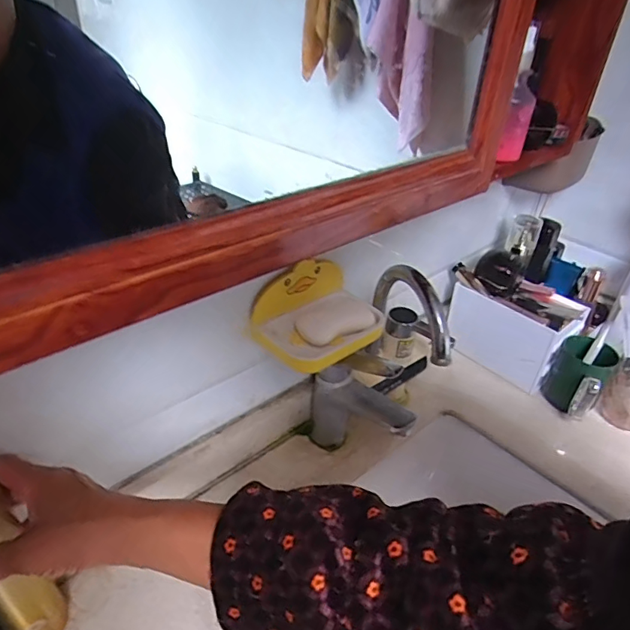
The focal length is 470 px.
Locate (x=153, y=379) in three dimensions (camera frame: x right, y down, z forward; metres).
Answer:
(-0.164, 0.065, 0.476)

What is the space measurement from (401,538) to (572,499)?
1.500ft

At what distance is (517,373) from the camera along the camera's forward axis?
2.438ft

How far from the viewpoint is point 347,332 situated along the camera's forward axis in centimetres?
52.6

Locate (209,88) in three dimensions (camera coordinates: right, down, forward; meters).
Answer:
(-0.355, -0.759, 1.573)

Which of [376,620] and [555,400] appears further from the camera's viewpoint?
[555,400]

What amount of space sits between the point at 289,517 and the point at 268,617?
0.061 m

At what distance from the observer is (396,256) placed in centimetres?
86.0

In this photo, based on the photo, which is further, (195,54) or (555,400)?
(195,54)

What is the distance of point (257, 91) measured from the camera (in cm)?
139.1

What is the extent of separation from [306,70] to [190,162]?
77.5 cm

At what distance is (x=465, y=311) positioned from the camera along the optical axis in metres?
0.755

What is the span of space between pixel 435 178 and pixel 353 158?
3.002ft

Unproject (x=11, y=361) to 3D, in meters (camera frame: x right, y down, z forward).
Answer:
(-0.149, 0.023, 0.229)

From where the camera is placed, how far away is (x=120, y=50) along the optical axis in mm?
2036

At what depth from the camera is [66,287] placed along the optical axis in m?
0.233

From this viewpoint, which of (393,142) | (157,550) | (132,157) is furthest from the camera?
(393,142)

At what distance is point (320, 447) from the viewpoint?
0.627 meters

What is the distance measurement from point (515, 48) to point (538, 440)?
20.00 inches

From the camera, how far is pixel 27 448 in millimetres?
406

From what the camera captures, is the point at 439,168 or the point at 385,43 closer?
the point at 439,168

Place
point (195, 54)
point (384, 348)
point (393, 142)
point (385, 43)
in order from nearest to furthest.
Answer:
point (384, 348) → point (385, 43) → point (393, 142) → point (195, 54)

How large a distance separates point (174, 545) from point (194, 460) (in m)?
0.223
